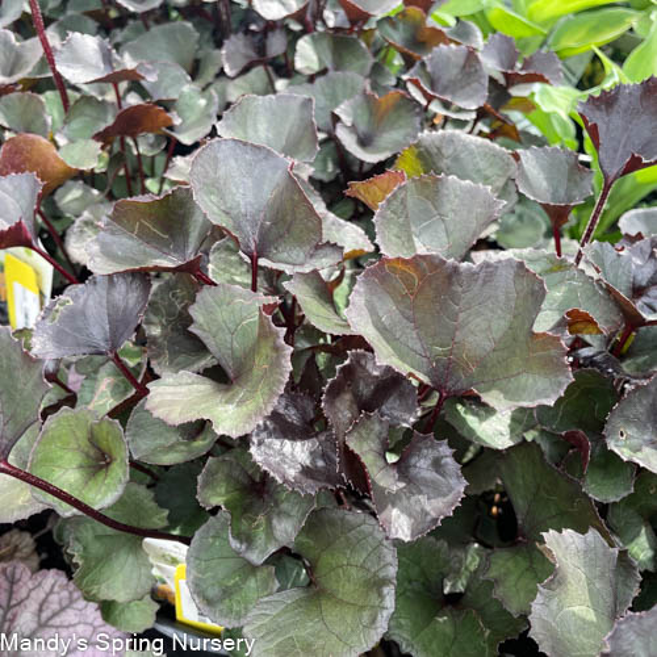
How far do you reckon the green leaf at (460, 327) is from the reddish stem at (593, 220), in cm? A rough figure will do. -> About 16 centimeters
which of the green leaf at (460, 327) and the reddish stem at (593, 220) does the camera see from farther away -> The reddish stem
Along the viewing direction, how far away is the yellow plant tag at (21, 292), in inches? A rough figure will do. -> About 30 inches
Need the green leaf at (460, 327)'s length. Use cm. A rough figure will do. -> About 12 centimeters
